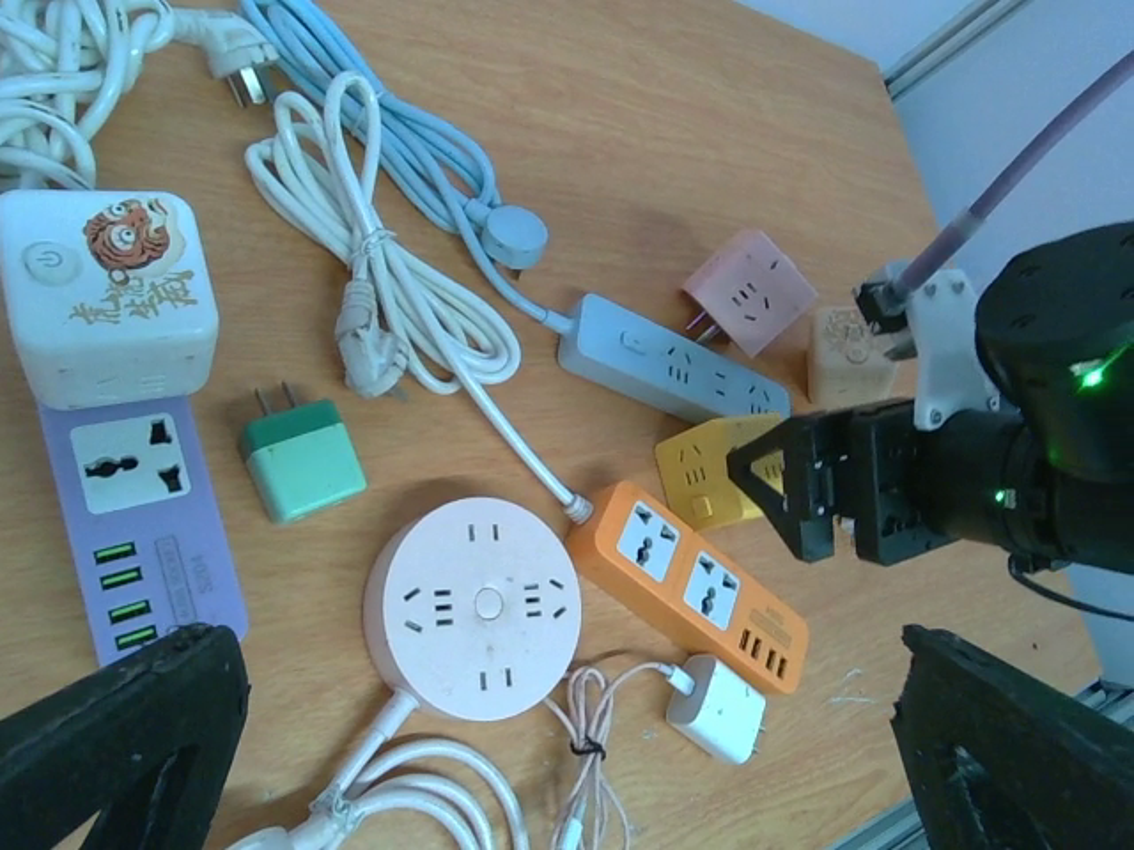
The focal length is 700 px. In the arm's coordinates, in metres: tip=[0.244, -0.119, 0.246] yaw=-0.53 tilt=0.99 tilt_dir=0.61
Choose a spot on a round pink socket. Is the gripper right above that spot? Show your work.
Round pink socket: at (472, 606)
Going straight down, the gripper lands at: (251, 697)
Offset right in the picture ≈ 0.082 m
Offset up in the picture ≈ 0.041 m
Picture right, in the arm's axes = (cos(yaw), sin(yaw)) = (cos(-0.53), sin(-0.53)) = (0.863, -0.506)
Picture up, in the arm's axes = (-sin(yaw), cos(yaw)) = (0.506, 0.863)
Move = offset right × picture right + offset up × picture up = 0.082 × (0.863, -0.506) + 0.041 × (0.506, 0.863) = (0.092, -0.006) m
New position = tip + move = (0.244, -0.119) + (0.092, -0.006) = (0.336, -0.125) m
Distance to move = √(0.092² + (-0.006)²) = 0.092 m
Lined up (within 0.02 m)? 0.092 ≥ 0.02, so no
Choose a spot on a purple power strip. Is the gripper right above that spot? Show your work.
Purple power strip: at (139, 514)
Going straight down, the gripper lands at: (251, 697)
Offset right in the picture ≈ -0.056 m
Offset up in the picture ≈ 0.061 m
Picture right, in the arm's axes = (cos(yaw), sin(yaw)) = (cos(-0.53), sin(-0.53)) = (0.863, -0.506)
Picture up, in the arm's axes = (-sin(yaw), cos(yaw)) = (0.506, 0.863)
Move = offset right × picture right + offset up × picture up = -0.056 × (0.863, -0.506) + 0.061 × (0.506, 0.863) = (-0.017, 0.081) m
New position = tip + move = (0.244, -0.119) + (-0.017, 0.081) = (0.227, -0.038) m
Distance to move = √((-0.017)² + 0.081²) = 0.083 m
Lined up (within 0.02 m)? 0.083 ≥ 0.02, so no
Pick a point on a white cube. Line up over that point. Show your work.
White cube: at (107, 293)
Going straight down, the gripper lands at: (251, 697)
Offset right in the picture ≈ -0.080 m
Offset up in the picture ≈ 0.114 m
Picture right, in the arm's axes = (cos(yaw), sin(yaw)) = (cos(-0.53), sin(-0.53)) = (0.863, -0.506)
Picture up, in the arm's axes = (-sin(yaw), cos(yaw)) = (0.506, 0.863)
Move = offset right × picture right + offset up × picture up = -0.080 × (0.863, -0.506) + 0.114 × (0.506, 0.863) = (-0.011, 0.139) m
New position = tip + move = (0.244, -0.119) + (-0.011, 0.139) = (0.233, 0.020) m
Distance to move = √((-0.011)² + 0.139²) = 0.139 m
Lined up already (within 0.02 m)? 0.139 ≥ 0.02, so no
